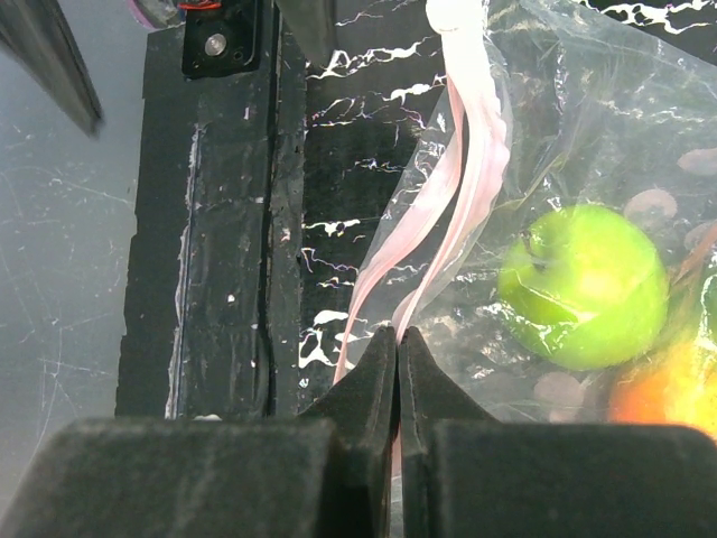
> the depth at the spot at pixel (545,80)? Roughly is fine.
Roughly 288 mm.
> How far does the camera sit from the spot at pixel (219,145)? Roughly is fine.
Roughly 404 mm.
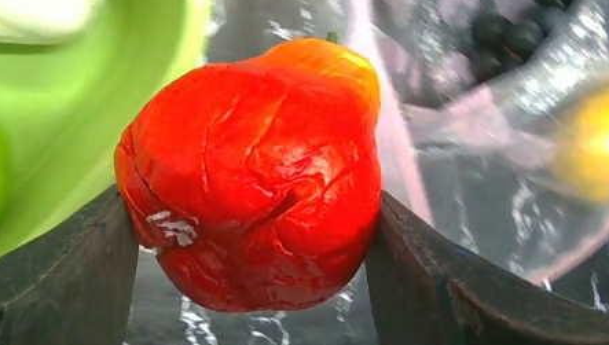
> the depth at the spot at pixel (57,340)? Roughly is fine.
Roughly 83 mm.
> How far does the camera sit from the spot at pixel (72,340)? Roughly is fine.
Roughly 91 mm.
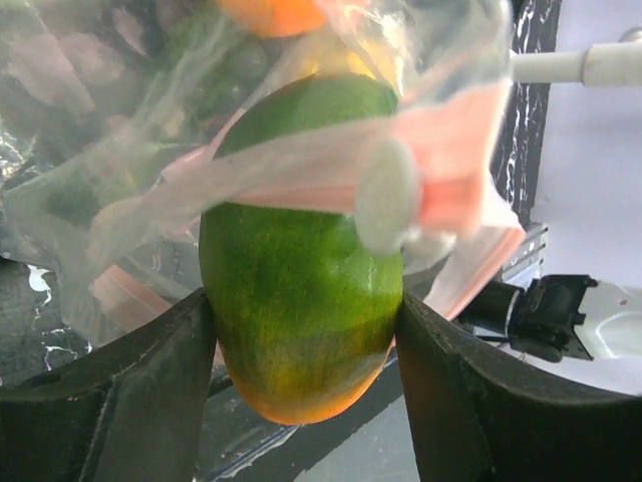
> the depth at the spot at pixel (626,50)? Roughly is fine.
Roughly 338 mm.
> How far does the camera sit from the spot at pixel (266,144)? Roughly is fine.
Roughly 109 mm.
